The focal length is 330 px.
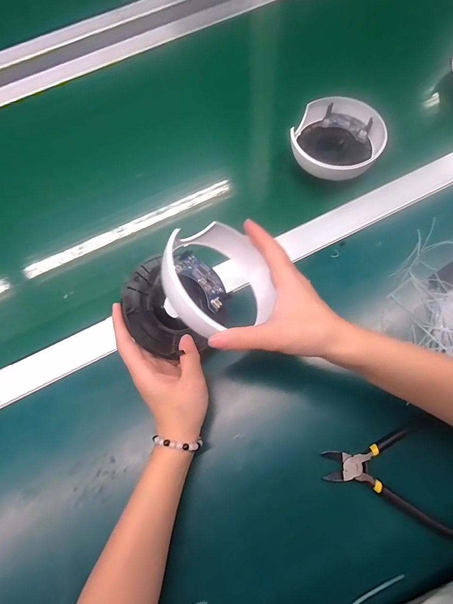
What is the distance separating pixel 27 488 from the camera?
1.036 feet

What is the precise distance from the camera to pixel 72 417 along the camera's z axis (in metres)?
0.34

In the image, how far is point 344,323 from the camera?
0.26m

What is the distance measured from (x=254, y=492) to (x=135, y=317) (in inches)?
8.10

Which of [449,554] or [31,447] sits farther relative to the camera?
[31,447]

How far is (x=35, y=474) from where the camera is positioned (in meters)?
0.32

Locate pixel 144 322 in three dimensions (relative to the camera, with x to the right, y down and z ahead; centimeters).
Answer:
(-7.7, 2.1, 30.7)

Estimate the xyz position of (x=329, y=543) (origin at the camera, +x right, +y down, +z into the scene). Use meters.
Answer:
(0.098, 0.229, 0.291)

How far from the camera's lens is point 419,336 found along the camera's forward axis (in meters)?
0.36

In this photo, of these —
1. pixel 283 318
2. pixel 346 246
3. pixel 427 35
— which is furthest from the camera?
pixel 427 35

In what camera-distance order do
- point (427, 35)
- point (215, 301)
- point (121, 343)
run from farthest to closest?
point (427, 35) → point (215, 301) → point (121, 343)

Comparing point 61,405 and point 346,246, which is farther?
point 346,246

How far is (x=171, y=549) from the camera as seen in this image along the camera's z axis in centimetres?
28.3

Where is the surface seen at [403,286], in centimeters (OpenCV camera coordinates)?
(20.8, -1.7, 38.2)

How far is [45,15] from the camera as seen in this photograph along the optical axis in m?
0.82

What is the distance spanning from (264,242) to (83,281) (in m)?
0.24

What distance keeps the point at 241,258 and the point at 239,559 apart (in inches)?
11.47

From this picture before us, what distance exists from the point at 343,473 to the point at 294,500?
0.05m

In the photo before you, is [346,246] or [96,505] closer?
[96,505]

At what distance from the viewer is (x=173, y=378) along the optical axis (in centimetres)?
29.2

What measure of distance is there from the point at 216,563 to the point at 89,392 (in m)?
0.21

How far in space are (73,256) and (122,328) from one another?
7.28 inches

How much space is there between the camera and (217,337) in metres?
0.25
